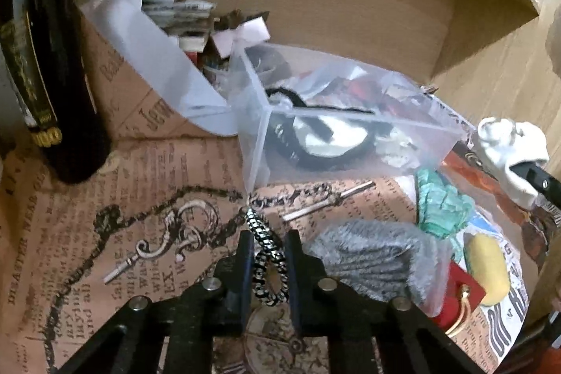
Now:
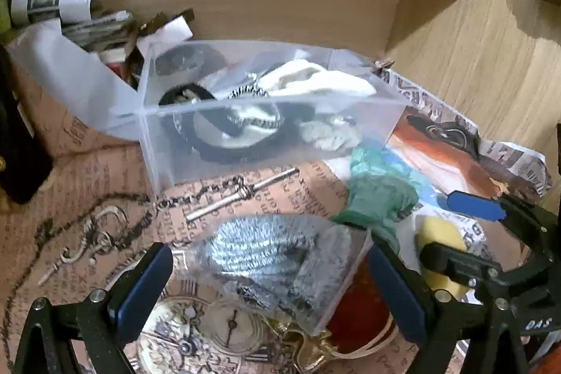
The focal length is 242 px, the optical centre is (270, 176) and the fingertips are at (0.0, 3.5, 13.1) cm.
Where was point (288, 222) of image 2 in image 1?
[395, 227]
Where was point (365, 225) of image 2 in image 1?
[443, 236]
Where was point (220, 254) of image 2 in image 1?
[333, 254]
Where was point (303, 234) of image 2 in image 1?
[410, 238]
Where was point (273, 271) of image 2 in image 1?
[381, 270]
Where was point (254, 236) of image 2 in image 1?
[368, 238]
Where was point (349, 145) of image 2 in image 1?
[410, 165]
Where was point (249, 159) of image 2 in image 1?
[335, 168]
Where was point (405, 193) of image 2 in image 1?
[463, 212]
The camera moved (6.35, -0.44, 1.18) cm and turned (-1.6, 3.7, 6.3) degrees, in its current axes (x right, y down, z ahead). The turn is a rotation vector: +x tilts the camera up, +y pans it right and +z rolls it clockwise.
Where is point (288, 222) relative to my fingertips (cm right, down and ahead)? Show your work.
Same point in image 1: (395, 227)
Lens distortion: too large to triangulate
Estimated depth ≈ 13.1 cm
Right of the camera = (x − centre x) × depth / focal length = (288 − 270) × 13.1 / 242 = 1.0 cm
Down from the camera = (y − centre y) × depth / focal length = (222 − 176) × 13.1 / 242 = 2.5 cm
From the fingertips = (right, down, depth) − fingertips = (1.0, 2.5, 13.1) − (0.0, 3.5, 13.1) = (1.0, -1.0, 0.0) cm
Would closing now pinch that exact spot? yes
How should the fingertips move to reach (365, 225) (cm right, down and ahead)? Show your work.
Same point in image 1: (443, 236)
Lens distortion: too large to triangulate
Estimated depth ≈ 14.3 cm
Right of the camera ≈ 6.1 cm
Down from the camera ≈ 3.1 cm
From the fingertips = (right, down, depth) − fingertips = (6.1, 3.1, 14.3) − (0.0, 3.5, 13.1) = (6.1, -0.4, 1.2) cm
Would closing now pinch that exact spot? no
